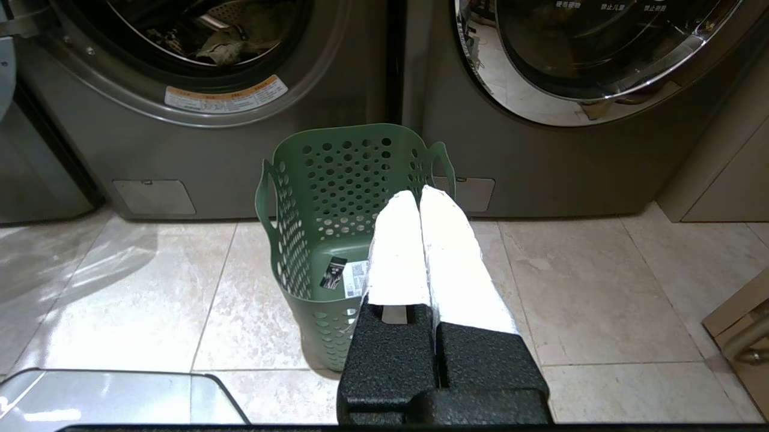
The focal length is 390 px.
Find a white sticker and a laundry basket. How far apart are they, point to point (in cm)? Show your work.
White sticker: at (247, 99), depth ~ 74.3 cm
Laundry basket: at (340, 168), depth ~ 80.7 cm
Offset in the image plane ~ 21.2 cm
Depth offset = 80.7 - 74.3 = 6.4 cm
Distance = sqrt(offset in the image plane**2 + depth offset**2) = sqrt(21.2**2 + 6.4**2) = 22.1 cm
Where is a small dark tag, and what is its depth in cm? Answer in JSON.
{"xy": [332, 276], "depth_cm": 88.3}
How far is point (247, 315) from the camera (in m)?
0.82
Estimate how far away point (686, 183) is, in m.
0.95
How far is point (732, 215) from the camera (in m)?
0.99
